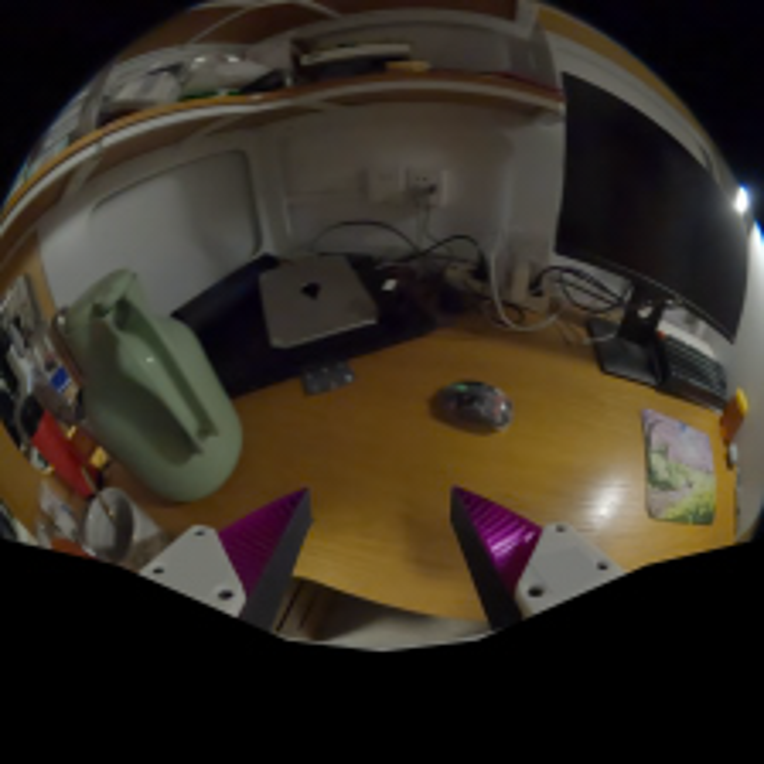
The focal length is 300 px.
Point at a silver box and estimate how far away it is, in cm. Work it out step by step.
Position in the image: (322, 298)
Opposite edges: (264, 310), (364, 285)
Apparent span = √((364 - 264)² + (310 - 285)²) = 103 px
Physical span ≈ 18.8 cm
Distance = focal length · physical span / apparent span = 300 · 18.8 / 103 = 54.8 cm
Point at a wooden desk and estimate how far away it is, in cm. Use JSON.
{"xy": [376, 462], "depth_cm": 34.9}
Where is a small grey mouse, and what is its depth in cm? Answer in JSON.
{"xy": [472, 404], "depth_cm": 36.9}
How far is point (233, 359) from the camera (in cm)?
44.7
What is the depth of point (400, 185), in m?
0.56
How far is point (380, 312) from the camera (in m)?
0.48
